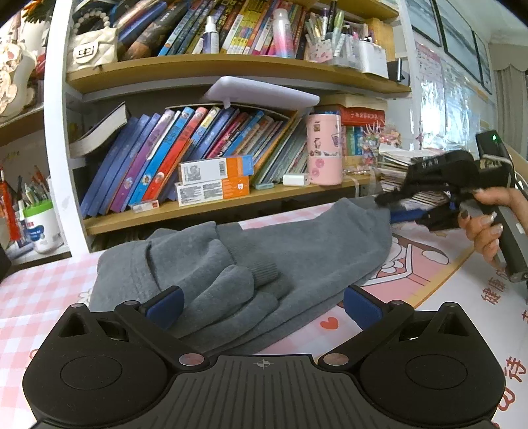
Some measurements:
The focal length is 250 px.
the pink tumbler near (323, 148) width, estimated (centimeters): 7.8
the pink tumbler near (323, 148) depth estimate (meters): 0.506
